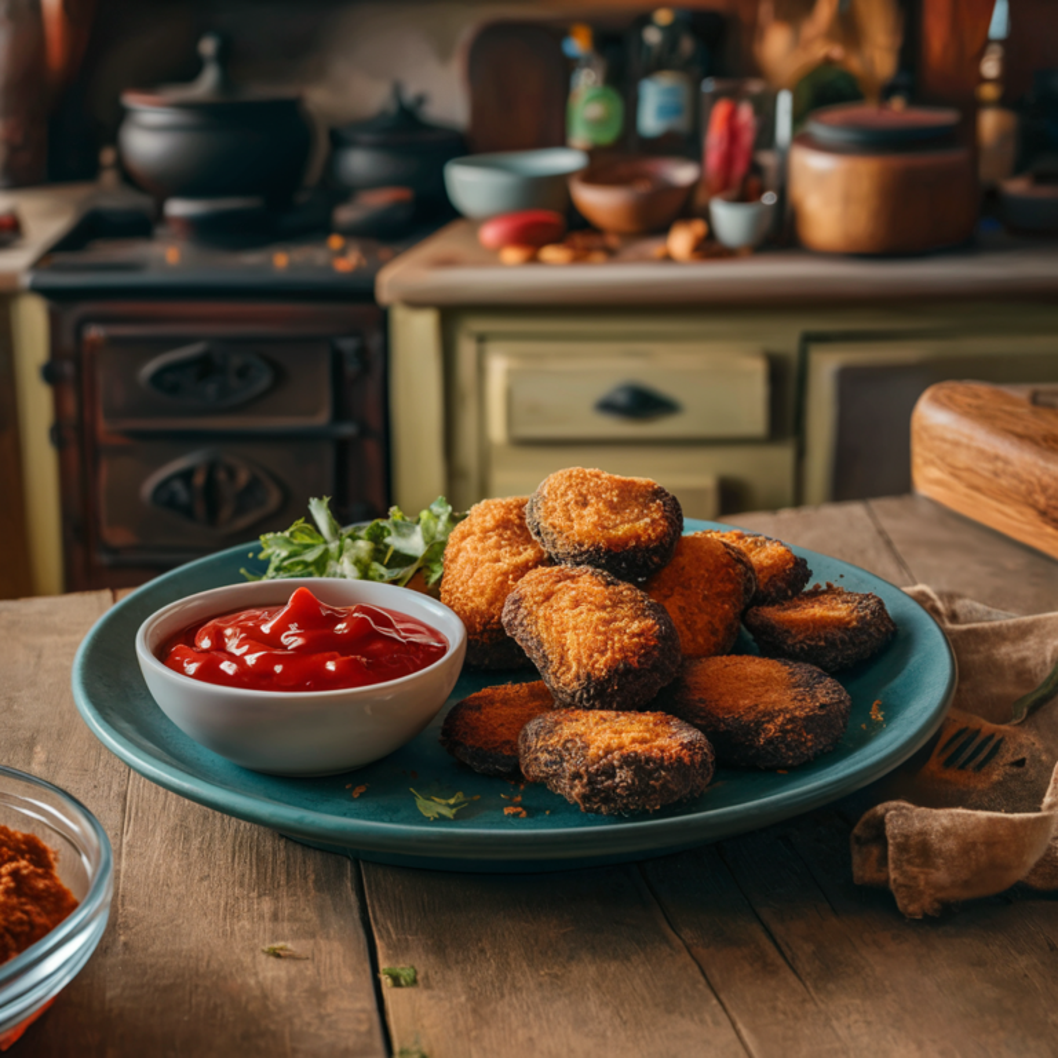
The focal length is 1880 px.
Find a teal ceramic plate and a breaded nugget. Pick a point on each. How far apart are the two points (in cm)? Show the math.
Teal ceramic plate: pixel (486, 824), depth ≈ 55.9 cm
Breaded nugget: pixel (616, 759), depth ≈ 55.0 cm
Offset across the image ≈ 4.3 cm
Depth offset = 55.9 − 55.0 = 0.9 cm
Total distance = √(offset across the image² + depth offset²) = √(4.3² + 0.9²) = 4.4 cm
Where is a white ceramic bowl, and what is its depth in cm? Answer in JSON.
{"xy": [302, 712], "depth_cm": 56.2}
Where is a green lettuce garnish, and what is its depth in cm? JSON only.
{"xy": [360, 546], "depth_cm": 72.9}
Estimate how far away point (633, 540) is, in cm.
64.1
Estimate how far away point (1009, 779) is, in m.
0.609
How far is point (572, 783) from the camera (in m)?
0.553
